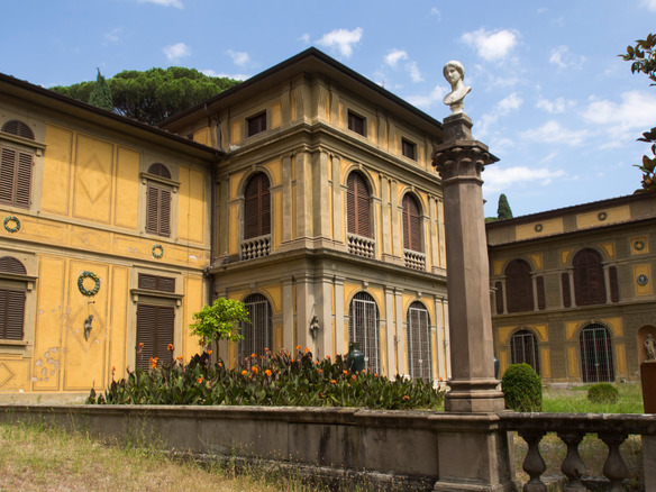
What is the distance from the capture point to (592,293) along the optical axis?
105ft

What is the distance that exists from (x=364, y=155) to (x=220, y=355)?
8095 mm

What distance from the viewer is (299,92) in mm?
20378

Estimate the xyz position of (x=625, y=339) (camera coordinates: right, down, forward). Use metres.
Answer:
(14.10, 4.45, 30.76)

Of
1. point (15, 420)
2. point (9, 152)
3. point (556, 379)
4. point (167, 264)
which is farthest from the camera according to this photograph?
point (556, 379)

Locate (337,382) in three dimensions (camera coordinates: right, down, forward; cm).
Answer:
(16, 228, 1085)

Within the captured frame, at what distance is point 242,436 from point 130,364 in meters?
12.1

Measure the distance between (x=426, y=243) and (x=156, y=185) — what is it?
9912mm

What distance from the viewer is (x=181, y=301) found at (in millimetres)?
20470

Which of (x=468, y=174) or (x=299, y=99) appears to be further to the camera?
(x=299, y=99)

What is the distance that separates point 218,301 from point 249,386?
8.95 m

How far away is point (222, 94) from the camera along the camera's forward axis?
22.1 meters

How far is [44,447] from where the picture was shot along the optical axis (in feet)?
27.4

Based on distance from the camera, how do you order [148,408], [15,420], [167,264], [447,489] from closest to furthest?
[447,489] → [148,408] → [15,420] → [167,264]

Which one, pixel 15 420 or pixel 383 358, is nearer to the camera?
pixel 15 420

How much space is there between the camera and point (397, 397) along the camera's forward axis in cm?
1142

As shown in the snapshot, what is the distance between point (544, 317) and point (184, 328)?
2044 centimetres

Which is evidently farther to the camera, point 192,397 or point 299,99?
point 299,99

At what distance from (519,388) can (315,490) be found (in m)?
8.42

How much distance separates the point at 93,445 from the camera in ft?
29.0

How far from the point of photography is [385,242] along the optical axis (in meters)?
22.1

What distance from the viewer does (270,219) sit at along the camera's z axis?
20616mm

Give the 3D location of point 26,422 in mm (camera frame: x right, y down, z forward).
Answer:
(-4924, 2888, 10619)
